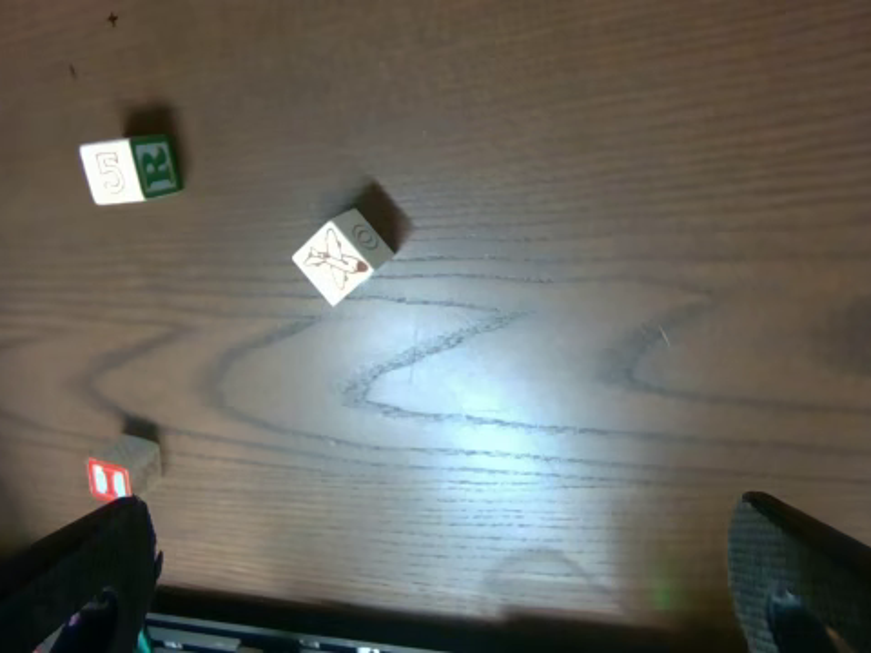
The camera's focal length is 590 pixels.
Do you need to move left to be aligned with the red-faced cube at (124, 468)? yep
How far is the red-faced cube at (124, 468) in front of your fingers, counting only the gripper's forward direction? [centimeters] Tell me briefly. The red-faced cube at (124, 468): 21.4 cm.
